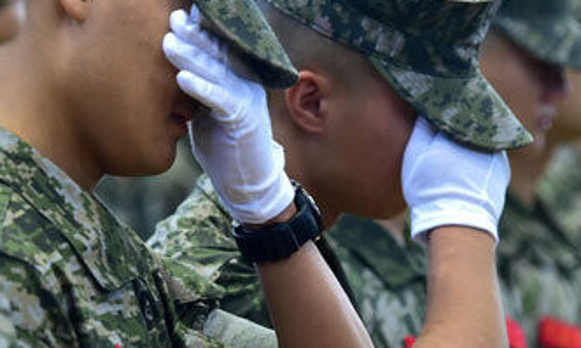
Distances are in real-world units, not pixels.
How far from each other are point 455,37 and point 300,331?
4.27 feet

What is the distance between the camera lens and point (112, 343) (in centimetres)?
438

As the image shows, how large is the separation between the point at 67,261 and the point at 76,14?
44cm

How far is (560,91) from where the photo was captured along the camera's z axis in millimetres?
8180

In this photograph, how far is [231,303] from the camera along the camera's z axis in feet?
18.0

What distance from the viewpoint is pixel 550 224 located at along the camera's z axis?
911 centimetres

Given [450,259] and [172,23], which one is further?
[450,259]

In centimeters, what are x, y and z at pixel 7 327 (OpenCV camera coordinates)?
(-32, 18, 377)

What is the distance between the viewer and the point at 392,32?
594 cm

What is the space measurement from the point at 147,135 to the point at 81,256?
11.7 inches

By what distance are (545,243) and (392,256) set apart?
7.46ft

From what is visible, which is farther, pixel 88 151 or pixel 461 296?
pixel 461 296

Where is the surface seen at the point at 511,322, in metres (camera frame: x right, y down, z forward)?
(0.50, 0.34, 7.43)

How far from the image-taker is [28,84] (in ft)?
15.3

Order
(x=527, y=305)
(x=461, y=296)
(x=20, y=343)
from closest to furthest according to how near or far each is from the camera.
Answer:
(x=20, y=343) → (x=461, y=296) → (x=527, y=305)

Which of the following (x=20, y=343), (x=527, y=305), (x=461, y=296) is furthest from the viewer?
(x=527, y=305)

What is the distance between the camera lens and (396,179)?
19.6ft

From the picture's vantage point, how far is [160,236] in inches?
223

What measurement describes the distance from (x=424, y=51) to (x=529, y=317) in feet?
8.54

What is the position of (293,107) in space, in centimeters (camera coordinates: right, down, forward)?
(0, -12, 594)

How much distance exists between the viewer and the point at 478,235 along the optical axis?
5883 mm

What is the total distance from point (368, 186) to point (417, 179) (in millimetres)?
115

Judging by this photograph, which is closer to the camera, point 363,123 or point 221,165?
point 221,165
